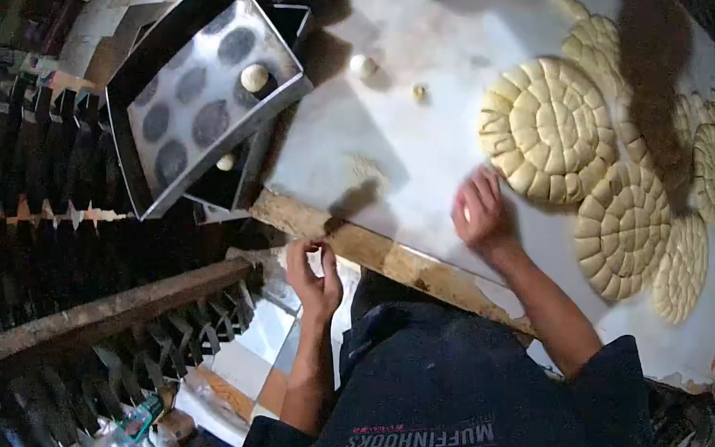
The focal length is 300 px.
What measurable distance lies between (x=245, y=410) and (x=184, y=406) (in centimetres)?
57.5

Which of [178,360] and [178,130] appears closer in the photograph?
[178,130]

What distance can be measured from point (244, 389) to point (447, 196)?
197.1 centimetres

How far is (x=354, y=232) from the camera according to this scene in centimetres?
51.1

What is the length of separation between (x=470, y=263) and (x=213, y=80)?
0.574m

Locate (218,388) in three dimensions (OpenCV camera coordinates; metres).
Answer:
(-0.997, 1.175, 1.707)

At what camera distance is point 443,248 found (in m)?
0.487

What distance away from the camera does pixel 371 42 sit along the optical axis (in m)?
0.478

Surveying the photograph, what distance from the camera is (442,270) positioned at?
49.3cm

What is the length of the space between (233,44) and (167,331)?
1023 mm

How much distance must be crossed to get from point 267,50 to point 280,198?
0.279 m

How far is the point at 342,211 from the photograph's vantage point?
0.512 meters

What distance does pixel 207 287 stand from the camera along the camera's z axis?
1215 mm

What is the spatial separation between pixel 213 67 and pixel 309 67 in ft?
0.622

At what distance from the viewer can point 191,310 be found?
109.3cm

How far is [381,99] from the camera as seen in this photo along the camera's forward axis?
48.3 centimetres

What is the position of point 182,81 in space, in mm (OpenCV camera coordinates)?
(-355, -294, 475)

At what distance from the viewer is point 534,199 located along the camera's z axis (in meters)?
0.443

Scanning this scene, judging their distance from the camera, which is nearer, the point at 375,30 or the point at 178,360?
the point at 375,30

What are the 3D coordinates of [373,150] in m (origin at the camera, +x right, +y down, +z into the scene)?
(0.028, -0.124, 0.493)
